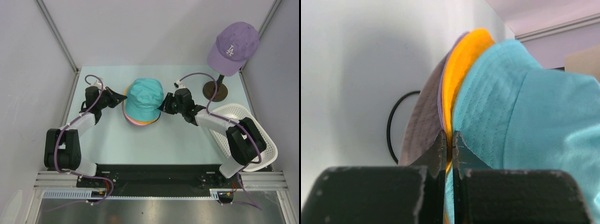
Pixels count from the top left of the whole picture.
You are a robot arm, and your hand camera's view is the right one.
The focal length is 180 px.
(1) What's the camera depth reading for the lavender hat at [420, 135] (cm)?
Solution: The z-distance from the camera to the lavender hat at [420, 135] is 15.3 centimetres.
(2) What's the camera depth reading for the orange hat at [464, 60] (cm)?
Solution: The z-distance from the camera to the orange hat at [464, 60] is 17.2 centimetres.
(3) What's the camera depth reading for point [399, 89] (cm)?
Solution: The z-distance from the camera to point [399, 89] is 28.8 centimetres.
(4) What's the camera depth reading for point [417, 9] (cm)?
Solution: The z-distance from the camera to point [417, 9] is 32.7 centimetres.
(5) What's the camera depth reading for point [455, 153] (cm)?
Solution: The z-distance from the camera to point [455, 153] is 9.5 centimetres.
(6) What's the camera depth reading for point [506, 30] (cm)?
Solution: The z-distance from the camera to point [506, 30] is 73.8 centimetres.
